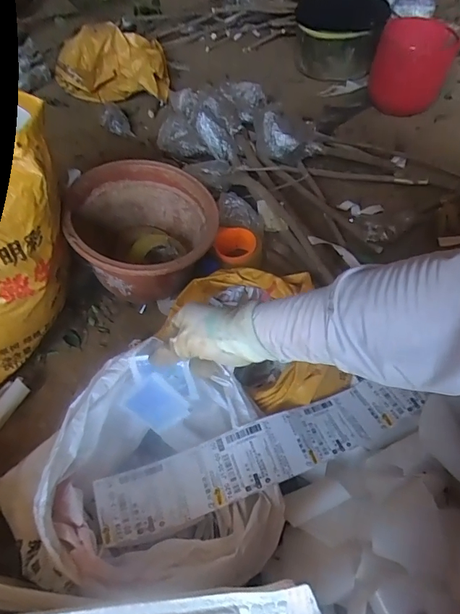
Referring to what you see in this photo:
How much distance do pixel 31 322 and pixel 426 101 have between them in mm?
1135

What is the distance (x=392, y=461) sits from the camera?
0.533m

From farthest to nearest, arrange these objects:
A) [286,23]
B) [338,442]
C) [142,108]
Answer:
[286,23] → [142,108] → [338,442]

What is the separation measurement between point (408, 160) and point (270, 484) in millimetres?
778

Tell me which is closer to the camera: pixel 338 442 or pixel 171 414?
pixel 171 414

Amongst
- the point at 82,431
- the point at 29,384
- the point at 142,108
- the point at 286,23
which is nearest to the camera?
the point at 82,431

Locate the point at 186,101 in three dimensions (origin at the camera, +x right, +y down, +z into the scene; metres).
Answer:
(-0.123, -0.579, 1.194)

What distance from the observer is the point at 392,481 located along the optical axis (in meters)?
0.516

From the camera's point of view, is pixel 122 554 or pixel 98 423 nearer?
pixel 122 554

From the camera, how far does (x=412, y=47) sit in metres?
1.012

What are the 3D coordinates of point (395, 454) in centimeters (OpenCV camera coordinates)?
(21.2, 18.8, 54.2)

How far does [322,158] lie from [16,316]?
73.6 centimetres

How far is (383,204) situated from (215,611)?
2.725 feet

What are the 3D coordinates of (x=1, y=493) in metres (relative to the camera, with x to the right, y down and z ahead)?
(-0.318, 0.259, 0.589)

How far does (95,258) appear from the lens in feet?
2.136

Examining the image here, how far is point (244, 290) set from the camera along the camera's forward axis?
2.452ft

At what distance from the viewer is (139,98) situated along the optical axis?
125.1cm

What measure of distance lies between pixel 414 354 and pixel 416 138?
0.989 m

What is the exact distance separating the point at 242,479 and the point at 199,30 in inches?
65.62

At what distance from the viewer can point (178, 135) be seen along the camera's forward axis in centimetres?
108.1

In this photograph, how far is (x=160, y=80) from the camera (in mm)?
1309

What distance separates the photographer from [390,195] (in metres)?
0.930

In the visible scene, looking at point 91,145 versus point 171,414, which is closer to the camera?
point 171,414
